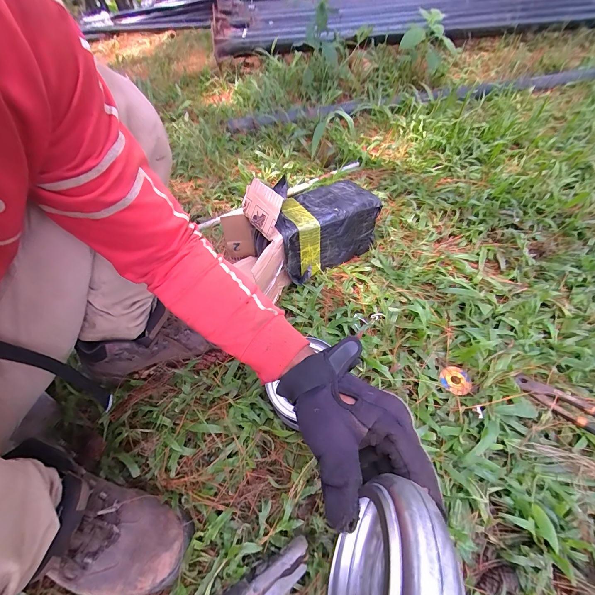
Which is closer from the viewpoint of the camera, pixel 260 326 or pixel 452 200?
pixel 260 326

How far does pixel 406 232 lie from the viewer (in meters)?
0.775

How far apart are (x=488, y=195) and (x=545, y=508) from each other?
735 mm

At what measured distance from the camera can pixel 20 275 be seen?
334 millimetres

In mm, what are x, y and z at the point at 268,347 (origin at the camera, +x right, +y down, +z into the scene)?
(-31, 52, 320)

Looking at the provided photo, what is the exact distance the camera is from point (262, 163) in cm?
106.3

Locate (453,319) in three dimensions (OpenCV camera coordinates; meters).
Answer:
(0.310, 0.043, 0.608)

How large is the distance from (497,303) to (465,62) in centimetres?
180.6

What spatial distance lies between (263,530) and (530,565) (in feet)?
1.069

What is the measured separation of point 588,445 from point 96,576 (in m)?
0.677

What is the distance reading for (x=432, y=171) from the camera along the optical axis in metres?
0.919

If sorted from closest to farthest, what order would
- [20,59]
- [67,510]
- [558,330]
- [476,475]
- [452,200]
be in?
[20,59] < [67,510] < [476,475] < [558,330] < [452,200]

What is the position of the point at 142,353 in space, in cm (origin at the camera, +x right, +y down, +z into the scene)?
(-25.1, 9.0, 49.4)

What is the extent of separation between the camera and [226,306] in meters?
0.334

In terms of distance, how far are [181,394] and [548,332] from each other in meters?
0.687

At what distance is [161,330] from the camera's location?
520mm

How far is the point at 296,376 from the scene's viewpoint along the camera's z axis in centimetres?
30.7

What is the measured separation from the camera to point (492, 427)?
1.487ft

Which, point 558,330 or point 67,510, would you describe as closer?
point 67,510

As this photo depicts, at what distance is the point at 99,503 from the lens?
1.250ft

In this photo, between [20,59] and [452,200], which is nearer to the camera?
[20,59]

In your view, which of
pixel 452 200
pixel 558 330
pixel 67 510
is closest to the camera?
pixel 67 510

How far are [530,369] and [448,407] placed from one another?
173 mm
